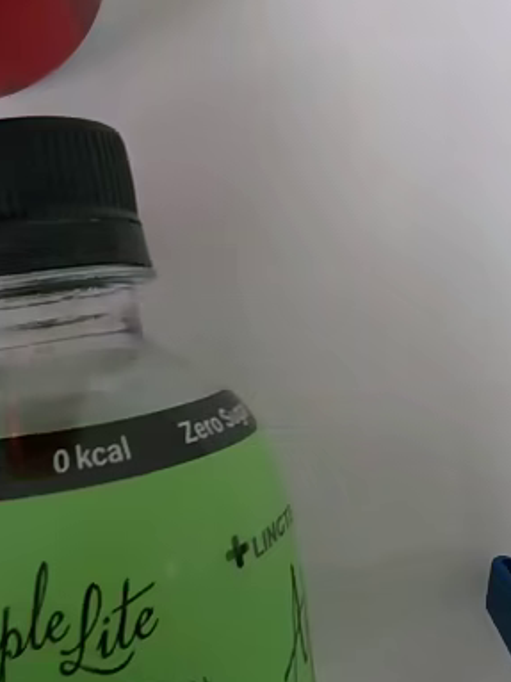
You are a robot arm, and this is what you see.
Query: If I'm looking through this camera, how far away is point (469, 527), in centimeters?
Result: About 14.2 cm
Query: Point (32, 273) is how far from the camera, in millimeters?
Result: About 90 mm
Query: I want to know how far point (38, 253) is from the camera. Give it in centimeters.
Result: About 9.1 cm
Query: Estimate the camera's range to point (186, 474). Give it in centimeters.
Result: About 8.4 cm
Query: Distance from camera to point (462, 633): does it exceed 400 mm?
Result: No
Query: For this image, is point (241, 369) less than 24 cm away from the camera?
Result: Yes
